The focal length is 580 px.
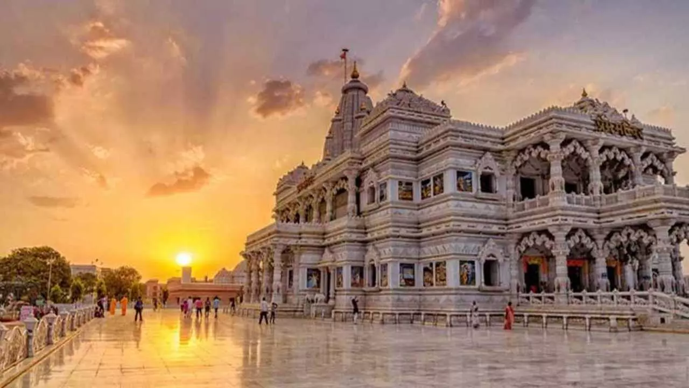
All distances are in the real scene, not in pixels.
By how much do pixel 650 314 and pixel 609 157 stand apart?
1107cm

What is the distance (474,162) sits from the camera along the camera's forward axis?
3316 cm

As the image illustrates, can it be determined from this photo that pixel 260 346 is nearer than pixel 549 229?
Yes

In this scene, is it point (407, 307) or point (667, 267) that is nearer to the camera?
point (667, 267)

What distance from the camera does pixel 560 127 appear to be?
29.8m

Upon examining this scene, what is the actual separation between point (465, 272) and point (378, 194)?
8454 millimetres

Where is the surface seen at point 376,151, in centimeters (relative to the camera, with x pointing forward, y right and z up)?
(3741, 206, 275)

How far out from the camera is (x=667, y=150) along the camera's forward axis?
109 feet

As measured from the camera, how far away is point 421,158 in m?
35.7

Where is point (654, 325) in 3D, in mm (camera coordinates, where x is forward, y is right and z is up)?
(22859, 12187, -5169)

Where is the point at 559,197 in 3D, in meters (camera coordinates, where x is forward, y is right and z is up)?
(29.11, 10.75, -0.17)

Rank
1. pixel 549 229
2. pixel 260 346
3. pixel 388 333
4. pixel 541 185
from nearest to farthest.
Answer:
pixel 260 346, pixel 388 333, pixel 549 229, pixel 541 185

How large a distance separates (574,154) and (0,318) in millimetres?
41588

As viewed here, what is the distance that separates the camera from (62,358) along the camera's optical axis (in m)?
14.3

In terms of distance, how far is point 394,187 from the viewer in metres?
35.6

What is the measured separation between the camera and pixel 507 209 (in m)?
32.8

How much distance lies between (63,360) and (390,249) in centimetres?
2216

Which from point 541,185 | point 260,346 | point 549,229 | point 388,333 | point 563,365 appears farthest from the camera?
point 541,185

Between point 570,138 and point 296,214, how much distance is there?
92.8ft

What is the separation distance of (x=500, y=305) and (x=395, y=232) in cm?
716

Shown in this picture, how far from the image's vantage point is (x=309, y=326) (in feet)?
90.0

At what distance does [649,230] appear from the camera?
89.8ft
